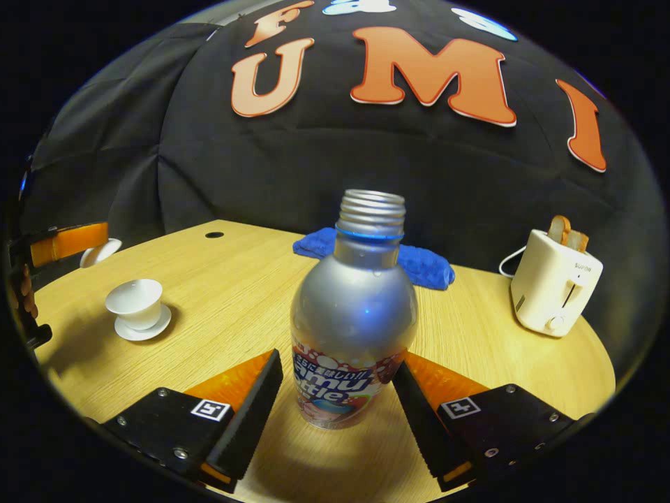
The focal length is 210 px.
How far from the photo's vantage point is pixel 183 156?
398mm

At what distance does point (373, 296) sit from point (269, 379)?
8.8 cm

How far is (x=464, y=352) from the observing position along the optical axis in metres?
0.210

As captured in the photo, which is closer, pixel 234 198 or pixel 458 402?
pixel 458 402

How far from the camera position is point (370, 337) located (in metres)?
0.073

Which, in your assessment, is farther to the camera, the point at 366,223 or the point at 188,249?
the point at 188,249

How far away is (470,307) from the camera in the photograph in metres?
0.314

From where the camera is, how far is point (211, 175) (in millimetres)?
482

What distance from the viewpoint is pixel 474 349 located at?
0.700 ft

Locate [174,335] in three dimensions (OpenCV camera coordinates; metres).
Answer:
(-0.206, 0.116, 0.185)

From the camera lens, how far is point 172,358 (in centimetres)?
15.1

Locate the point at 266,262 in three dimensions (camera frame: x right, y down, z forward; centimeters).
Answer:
(-13.3, 2.2, 39.6)

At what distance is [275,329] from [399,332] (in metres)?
0.204

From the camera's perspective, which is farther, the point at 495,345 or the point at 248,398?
the point at 495,345

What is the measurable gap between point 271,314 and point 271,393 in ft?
0.574

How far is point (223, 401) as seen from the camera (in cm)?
6.2

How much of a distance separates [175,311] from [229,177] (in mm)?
441

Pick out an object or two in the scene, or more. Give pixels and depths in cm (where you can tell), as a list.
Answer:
- blue towel (422,262)
- bottle (353,314): 7.4 cm
- cup (135,301)
- white toaster (555,286)
